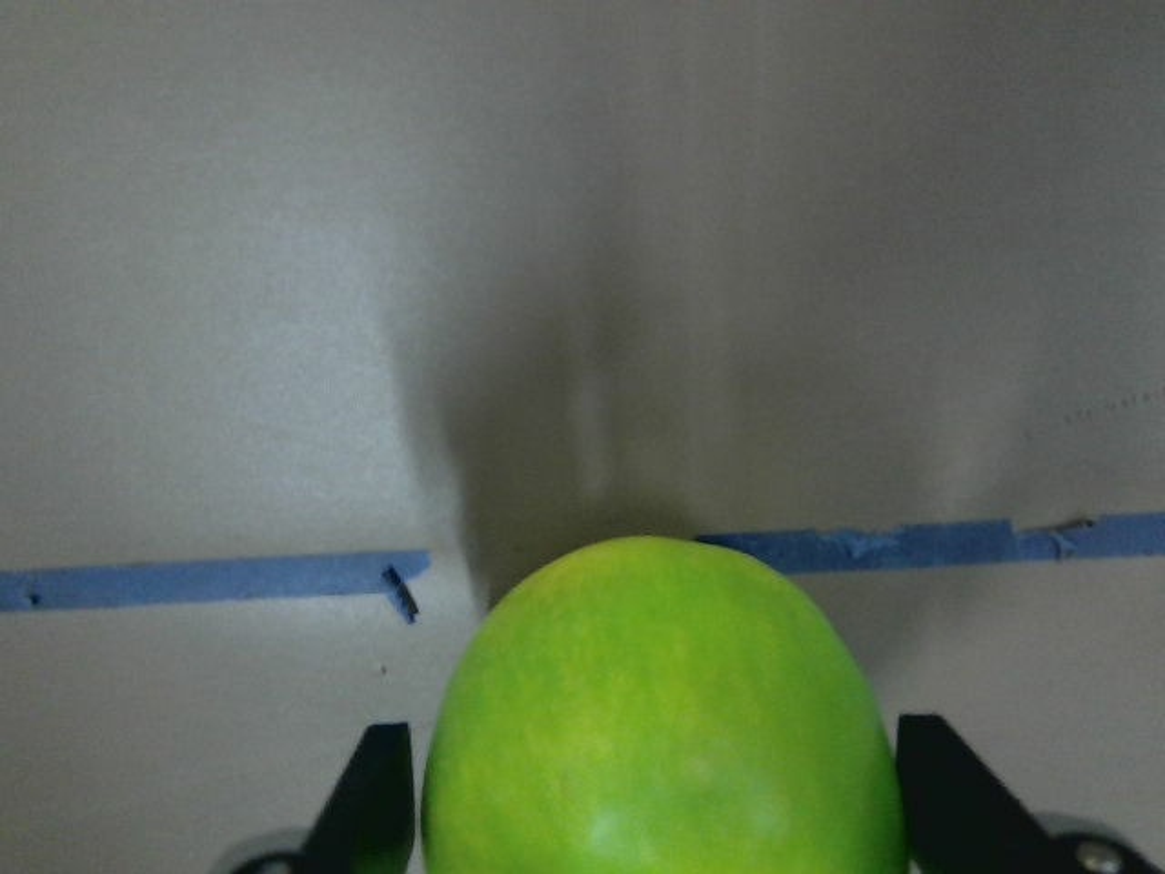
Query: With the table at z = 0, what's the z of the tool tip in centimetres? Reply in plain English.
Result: I'd estimate 1.7 centimeters.
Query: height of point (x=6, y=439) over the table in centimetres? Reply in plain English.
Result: Its height is 0.0 centimeters.
